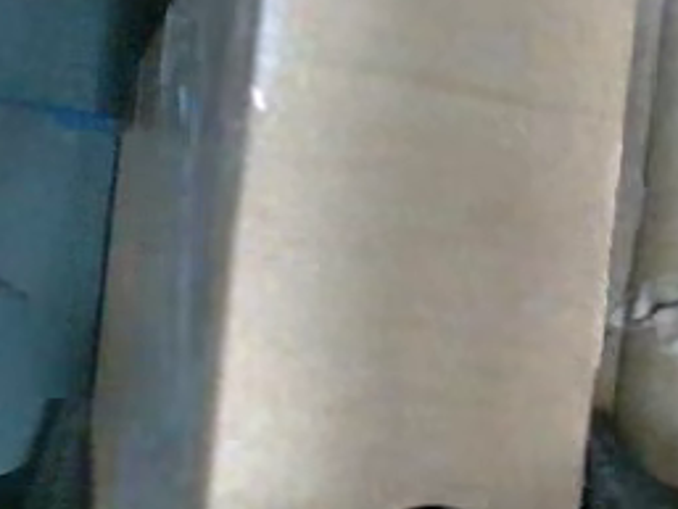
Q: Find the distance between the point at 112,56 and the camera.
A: 10.0 in
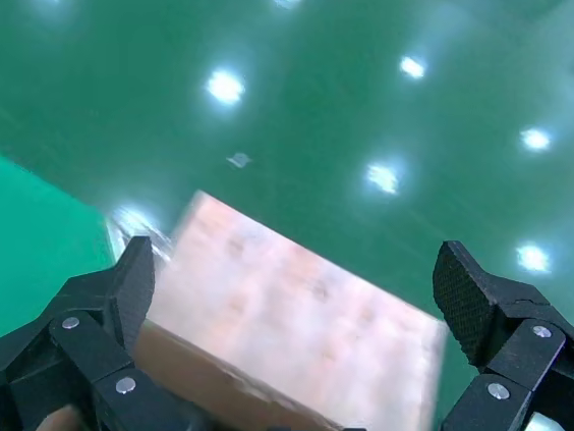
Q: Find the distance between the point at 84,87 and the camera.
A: 23.8 in
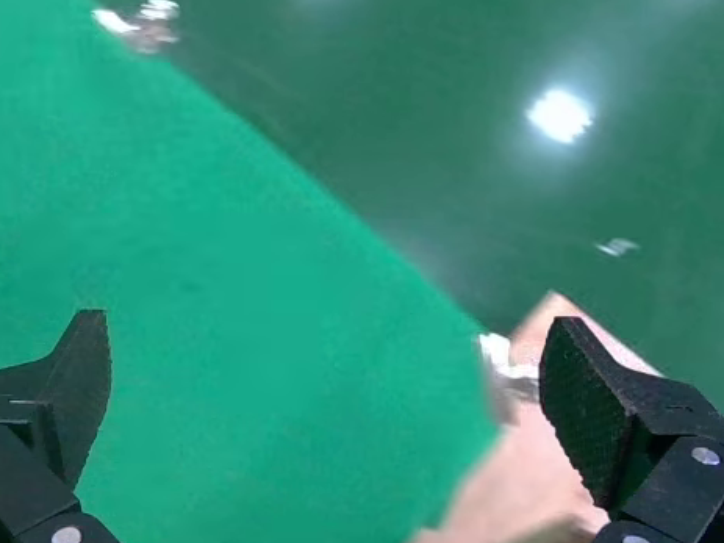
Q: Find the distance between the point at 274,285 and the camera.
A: 21.3 in
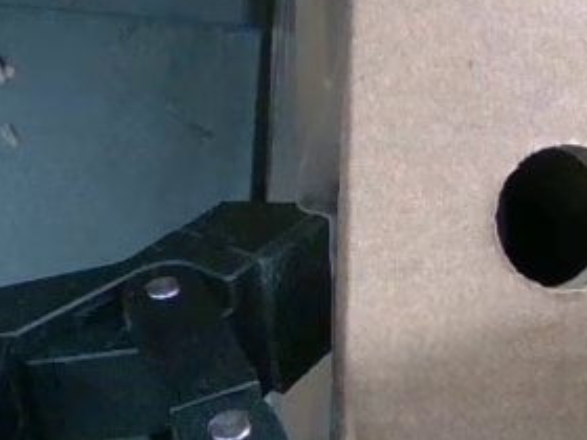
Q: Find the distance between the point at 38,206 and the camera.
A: 14.0 in
